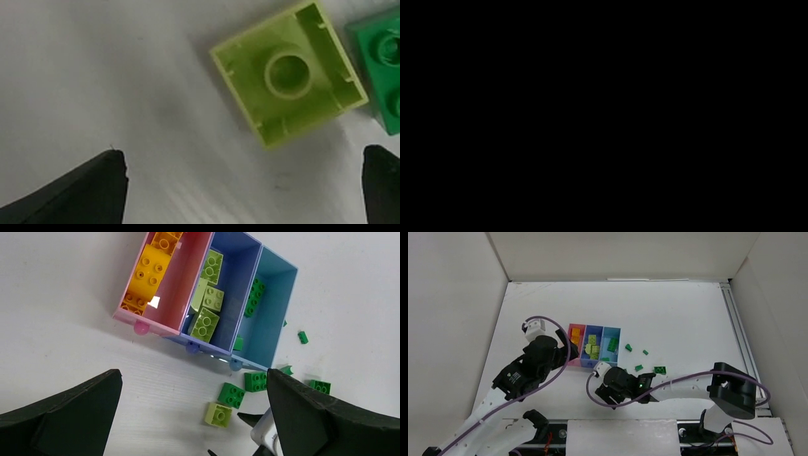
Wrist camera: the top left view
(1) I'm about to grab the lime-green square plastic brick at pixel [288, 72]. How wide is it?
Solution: approximately 3.1 centimetres
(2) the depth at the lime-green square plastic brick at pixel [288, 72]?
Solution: approximately 14.1 centimetres
